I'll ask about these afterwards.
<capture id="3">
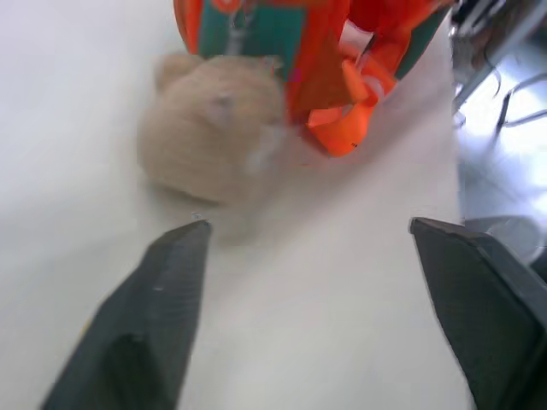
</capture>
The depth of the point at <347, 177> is 10 inches.
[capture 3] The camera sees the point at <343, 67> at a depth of 7 inches.
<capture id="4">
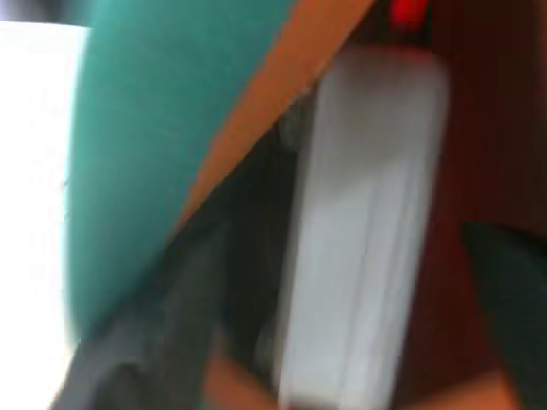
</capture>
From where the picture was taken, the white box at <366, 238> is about 4 inches away.
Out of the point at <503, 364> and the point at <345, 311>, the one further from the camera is the point at <345, 311>.
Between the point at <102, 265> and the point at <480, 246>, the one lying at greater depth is the point at <480, 246>.
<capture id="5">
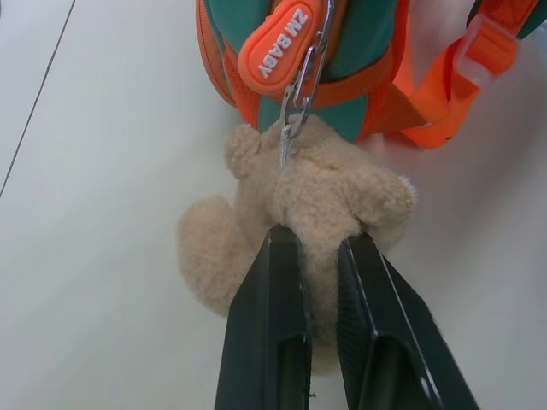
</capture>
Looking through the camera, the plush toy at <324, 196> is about 3 inches away.
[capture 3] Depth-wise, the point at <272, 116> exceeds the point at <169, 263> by 4 inches.
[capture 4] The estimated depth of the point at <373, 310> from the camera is 4 inches.
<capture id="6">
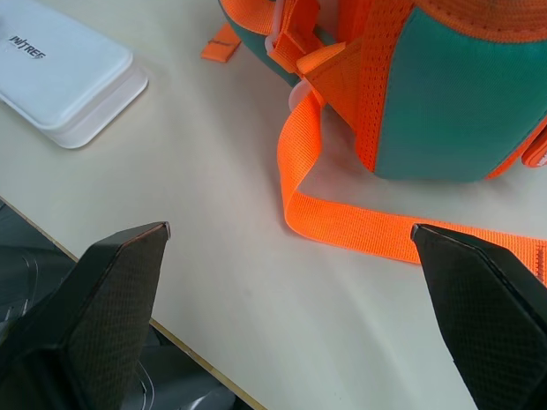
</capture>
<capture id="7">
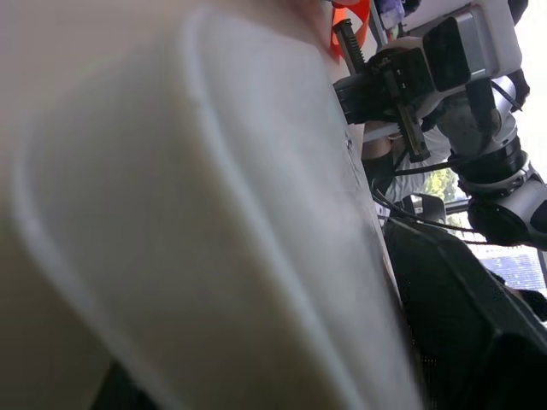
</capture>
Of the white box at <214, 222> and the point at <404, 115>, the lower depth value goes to the white box at <214, 222>.
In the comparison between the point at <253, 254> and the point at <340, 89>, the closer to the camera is the point at <253, 254>.
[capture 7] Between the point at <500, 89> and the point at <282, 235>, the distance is 11 inches.
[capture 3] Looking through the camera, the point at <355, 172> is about 10 inches away.
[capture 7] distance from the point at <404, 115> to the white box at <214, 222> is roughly 9 inches
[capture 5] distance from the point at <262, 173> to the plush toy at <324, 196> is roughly 1 inch
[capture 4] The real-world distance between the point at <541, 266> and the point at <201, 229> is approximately 3 inches.
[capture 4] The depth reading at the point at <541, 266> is 3 inches.
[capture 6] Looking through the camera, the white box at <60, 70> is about 10 inches away.
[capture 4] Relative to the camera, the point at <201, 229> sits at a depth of 4 inches.
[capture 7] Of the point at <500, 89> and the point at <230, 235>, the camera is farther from the point at <500, 89>.
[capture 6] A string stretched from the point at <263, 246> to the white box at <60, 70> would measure 8 inches.
